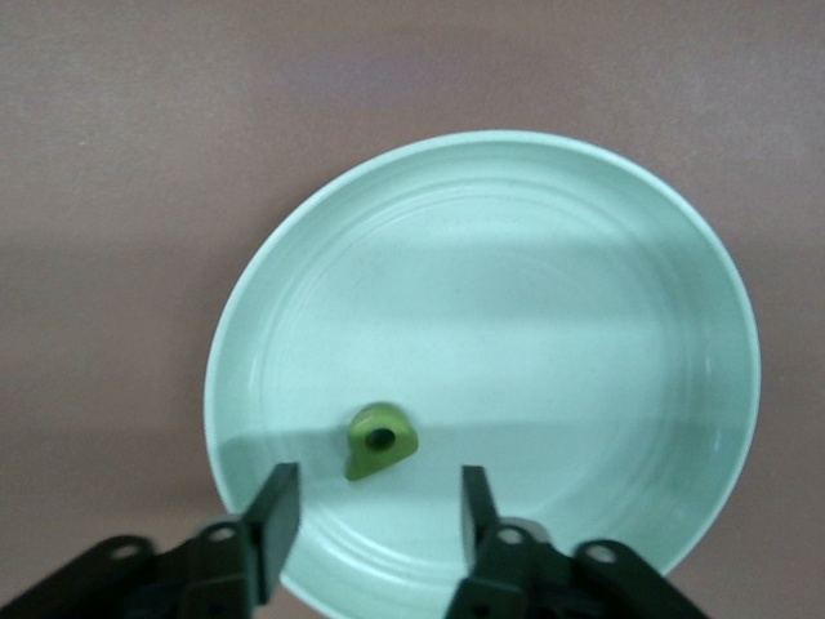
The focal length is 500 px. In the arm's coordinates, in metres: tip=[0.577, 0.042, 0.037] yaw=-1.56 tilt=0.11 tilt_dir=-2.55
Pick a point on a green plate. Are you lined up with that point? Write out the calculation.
Green plate: pixel (542, 324)
Going straight down, the gripper lands at: (382, 450)
Error right in the picture ≈ 0.063 m
Error up in the picture ≈ 0.046 m
Picture right, in the arm's axes = (cos(yaw), sin(yaw)) = (cos(-1.56), sin(-1.56)) = (0.011, -1.000)
Picture up, in the arm's axes = (-sin(yaw), cos(yaw)) = (1.000, 0.011)
Move = error right × picture right + error up × picture up = 0.063 × (0.011, -1.000) + 0.046 × (1.000, 0.011) = (0.047, -0.062) m
Target = tip + move = (0.577, 0.042) + (0.047, -0.062) = (0.624, -0.020) m
Distance to move = √(0.047² + (-0.062)²) = 0.078 m
Lined up (within 0.02 m)? 0.078 ≥ 0.02, so no
